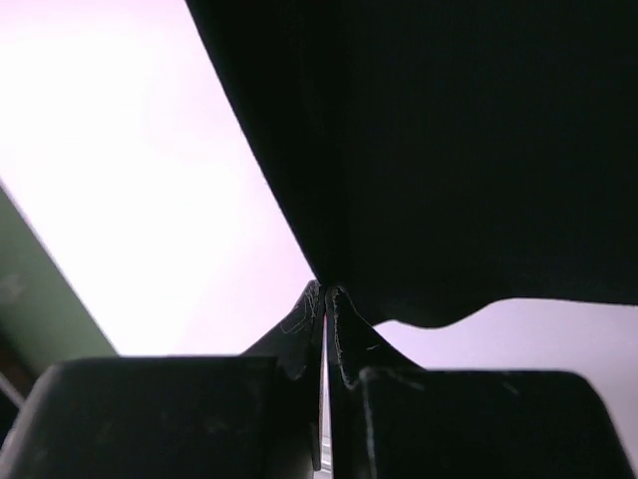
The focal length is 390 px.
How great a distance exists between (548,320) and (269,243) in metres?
0.21

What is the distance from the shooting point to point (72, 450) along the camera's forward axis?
0.098 ft

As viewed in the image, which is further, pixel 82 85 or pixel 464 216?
pixel 82 85

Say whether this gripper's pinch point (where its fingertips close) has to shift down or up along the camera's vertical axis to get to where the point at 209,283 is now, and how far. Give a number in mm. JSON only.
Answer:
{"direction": "down", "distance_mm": 25}

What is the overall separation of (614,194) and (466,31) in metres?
0.10

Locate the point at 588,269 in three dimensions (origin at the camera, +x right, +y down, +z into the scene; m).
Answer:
(0.138, 0.016, 0.201)

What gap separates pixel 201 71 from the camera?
269mm

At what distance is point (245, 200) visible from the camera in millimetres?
315

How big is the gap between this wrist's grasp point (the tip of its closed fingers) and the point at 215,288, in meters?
0.27

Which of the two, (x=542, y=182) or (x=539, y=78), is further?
(x=542, y=182)

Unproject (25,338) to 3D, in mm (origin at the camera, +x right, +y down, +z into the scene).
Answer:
(-893, 295, 1150)

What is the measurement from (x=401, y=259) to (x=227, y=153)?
0.536 ft

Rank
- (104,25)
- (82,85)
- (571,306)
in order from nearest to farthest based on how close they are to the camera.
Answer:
(571,306)
(104,25)
(82,85)

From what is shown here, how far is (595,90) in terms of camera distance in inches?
5.84

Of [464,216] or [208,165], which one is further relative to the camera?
[208,165]

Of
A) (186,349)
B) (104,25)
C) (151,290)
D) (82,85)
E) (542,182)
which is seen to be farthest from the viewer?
(186,349)

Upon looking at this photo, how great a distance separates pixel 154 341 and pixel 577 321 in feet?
1.50

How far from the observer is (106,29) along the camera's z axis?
0.28 meters

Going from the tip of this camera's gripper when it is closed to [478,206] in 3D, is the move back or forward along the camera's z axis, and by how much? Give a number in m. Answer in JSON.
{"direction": "forward", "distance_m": 0.041}

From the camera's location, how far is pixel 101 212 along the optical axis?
393mm

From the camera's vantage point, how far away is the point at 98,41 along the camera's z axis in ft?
0.95

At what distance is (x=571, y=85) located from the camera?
149mm

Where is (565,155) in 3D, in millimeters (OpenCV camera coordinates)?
(105, -37, 167)

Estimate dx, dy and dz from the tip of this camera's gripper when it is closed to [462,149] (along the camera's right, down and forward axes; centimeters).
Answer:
(6.2, -6.0, 2.7)

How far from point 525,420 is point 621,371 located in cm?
29.5

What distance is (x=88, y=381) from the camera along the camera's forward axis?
33 millimetres

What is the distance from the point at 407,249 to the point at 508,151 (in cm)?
6.9
